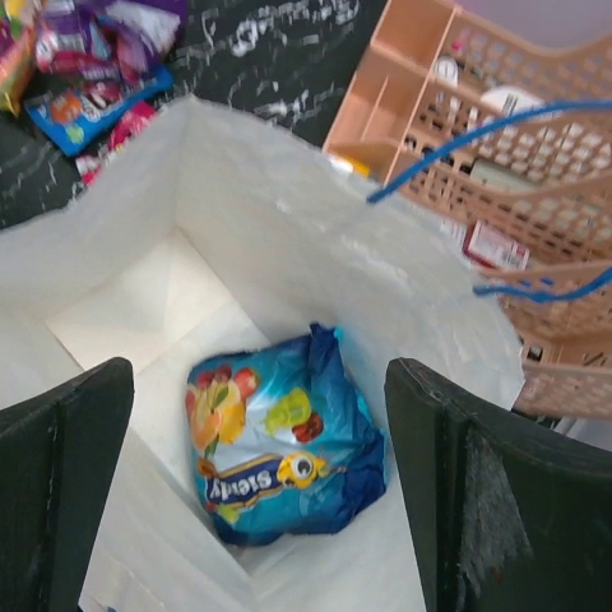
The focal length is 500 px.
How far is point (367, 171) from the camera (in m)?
0.488
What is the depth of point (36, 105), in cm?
48.3
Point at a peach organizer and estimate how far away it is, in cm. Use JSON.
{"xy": [576, 184], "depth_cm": 40.5}
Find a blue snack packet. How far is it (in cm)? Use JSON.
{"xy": [284, 439], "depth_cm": 39.6}
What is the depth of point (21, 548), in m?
0.083
